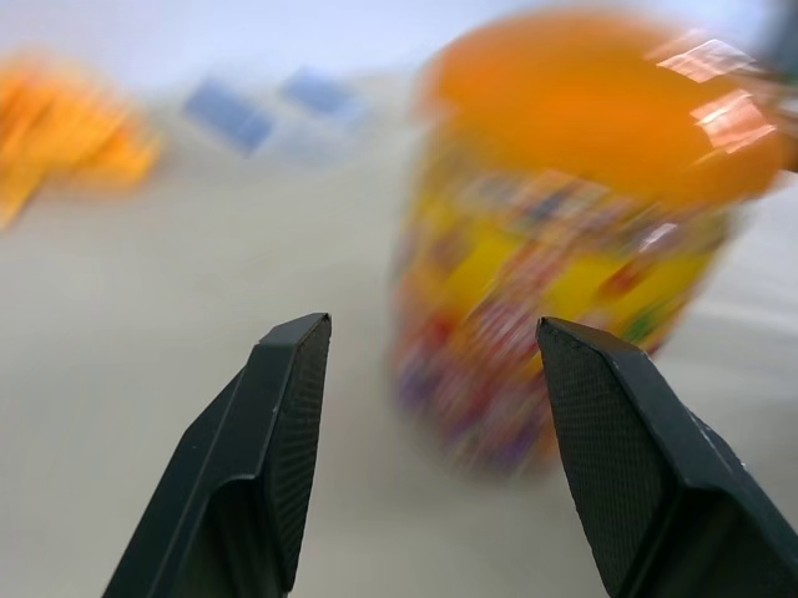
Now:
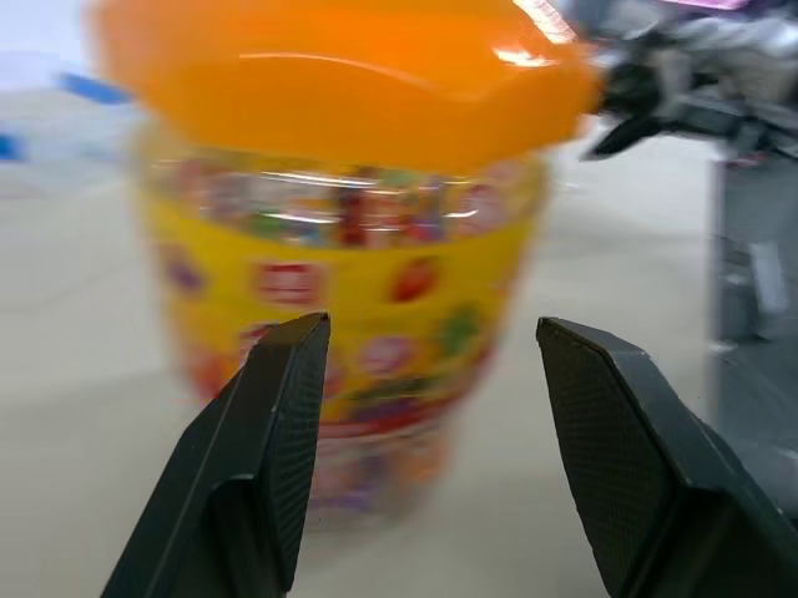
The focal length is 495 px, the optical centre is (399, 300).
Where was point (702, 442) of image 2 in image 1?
on the gripper
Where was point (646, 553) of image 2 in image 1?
on the gripper
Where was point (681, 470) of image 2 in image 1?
on the gripper
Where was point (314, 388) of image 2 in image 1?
on the gripper
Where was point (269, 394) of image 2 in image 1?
on the gripper
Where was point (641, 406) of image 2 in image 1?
on the gripper
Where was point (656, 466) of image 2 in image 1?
on the gripper
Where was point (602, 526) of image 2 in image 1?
on the gripper
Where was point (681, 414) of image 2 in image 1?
on the gripper
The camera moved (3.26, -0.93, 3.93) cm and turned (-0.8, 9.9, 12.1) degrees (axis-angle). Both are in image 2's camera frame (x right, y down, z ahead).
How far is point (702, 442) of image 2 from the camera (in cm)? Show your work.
Same point in image 1: it moves with the camera, so can't triangulate
Estimated depth ≈ 6.2 cm
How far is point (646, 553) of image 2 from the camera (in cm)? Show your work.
Same point in image 1: it moves with the camera, so can't triangulate
Estimated depth ≈ 6.3 cm
